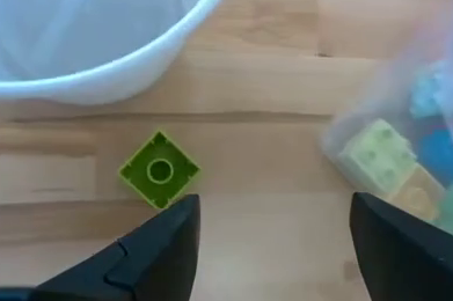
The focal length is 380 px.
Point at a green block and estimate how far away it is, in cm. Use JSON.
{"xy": [158, 173], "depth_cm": 19.7}
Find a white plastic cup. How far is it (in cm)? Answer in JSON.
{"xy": [52, 15], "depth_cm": 21.3}
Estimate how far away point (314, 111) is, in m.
0.24
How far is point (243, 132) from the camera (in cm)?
23.0
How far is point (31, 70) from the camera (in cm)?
20.8
